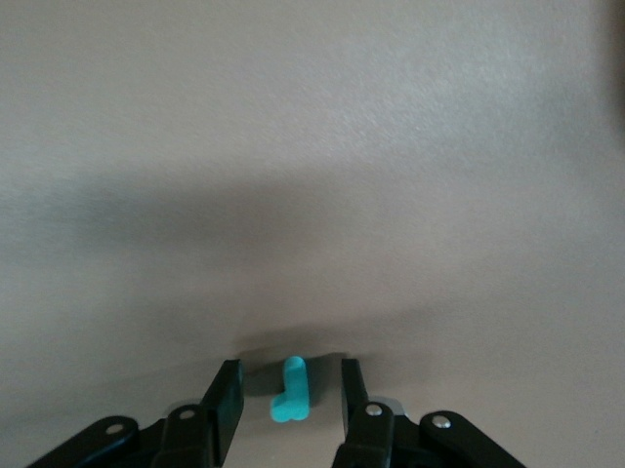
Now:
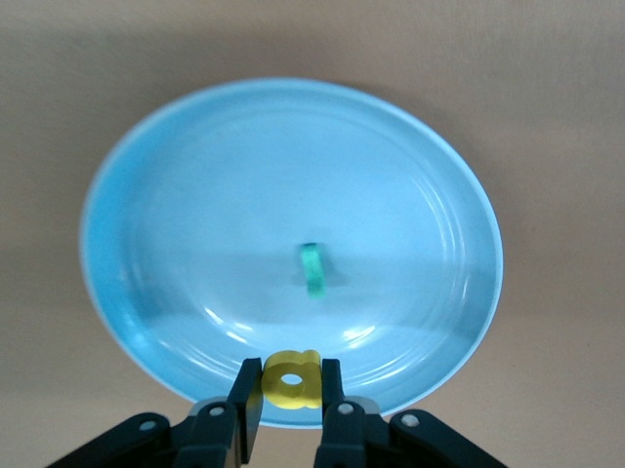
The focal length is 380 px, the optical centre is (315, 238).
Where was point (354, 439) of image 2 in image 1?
on the gripper
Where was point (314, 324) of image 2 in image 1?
out of view
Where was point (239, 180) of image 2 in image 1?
out of view
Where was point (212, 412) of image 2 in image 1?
on the gripper
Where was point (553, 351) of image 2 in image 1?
out of view
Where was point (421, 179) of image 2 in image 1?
out of view
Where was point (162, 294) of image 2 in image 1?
out of view
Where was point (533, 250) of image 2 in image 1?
out of view
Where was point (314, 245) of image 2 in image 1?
out of view
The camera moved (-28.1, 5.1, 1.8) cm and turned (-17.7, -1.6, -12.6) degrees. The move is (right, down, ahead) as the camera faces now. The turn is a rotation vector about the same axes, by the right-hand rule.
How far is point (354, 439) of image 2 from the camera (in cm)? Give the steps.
Match in image 1: it moves with the camera, so can't triangulate
Depth by eye ≈ 9.8 cm
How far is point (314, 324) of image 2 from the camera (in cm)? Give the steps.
Match in image 1: out of view, so can't triangulate
Depth by eye ≈ 21.8 cm
